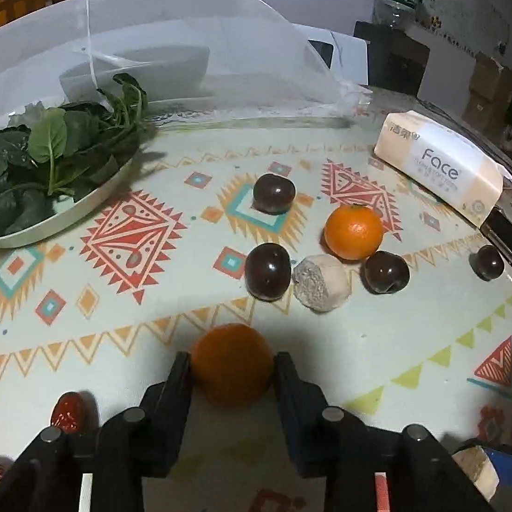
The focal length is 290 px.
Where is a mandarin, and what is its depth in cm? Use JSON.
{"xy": [231, 366], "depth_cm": 10.6}
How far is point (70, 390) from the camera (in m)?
0.119
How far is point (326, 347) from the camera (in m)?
0.139
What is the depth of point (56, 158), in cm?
16.2
